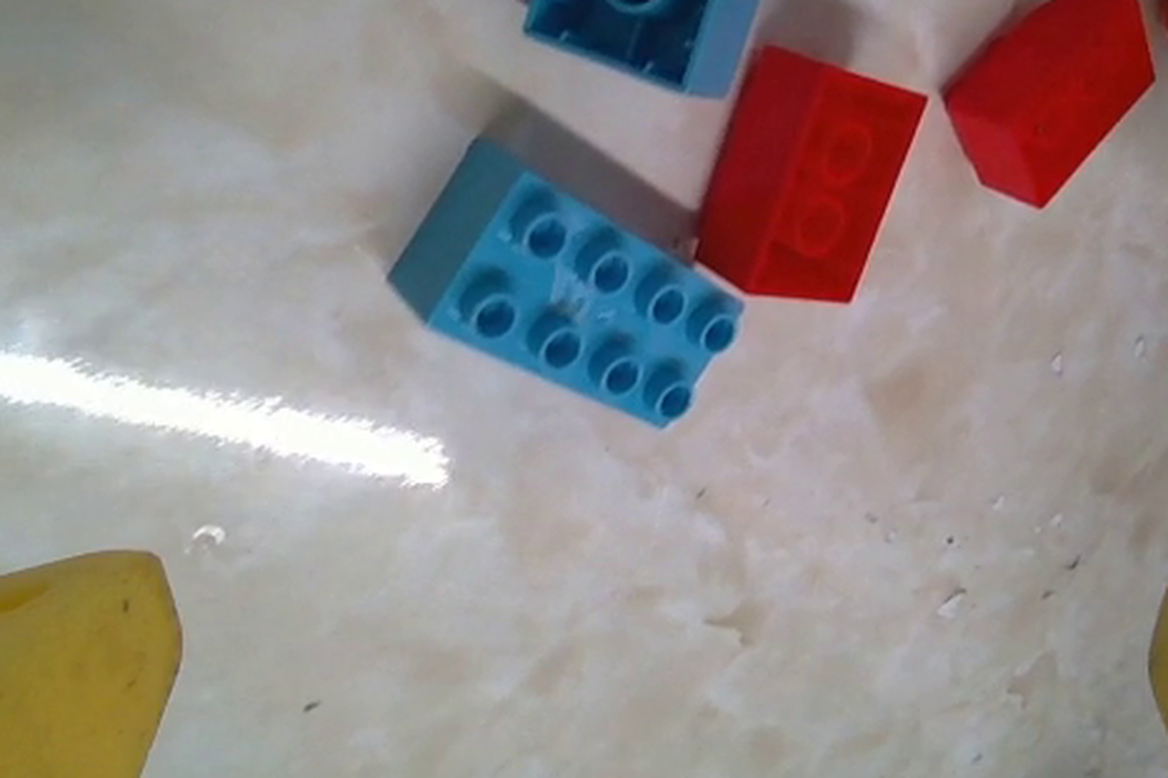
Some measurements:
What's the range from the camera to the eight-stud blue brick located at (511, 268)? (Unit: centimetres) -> 16.9 cm
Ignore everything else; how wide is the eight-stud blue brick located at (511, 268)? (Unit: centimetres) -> 3.0 cm
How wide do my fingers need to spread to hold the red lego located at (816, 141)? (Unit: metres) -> 0.037 m
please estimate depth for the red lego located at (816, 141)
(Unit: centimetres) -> 19.6 cm
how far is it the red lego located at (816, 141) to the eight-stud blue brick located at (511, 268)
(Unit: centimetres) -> 6.7 cm
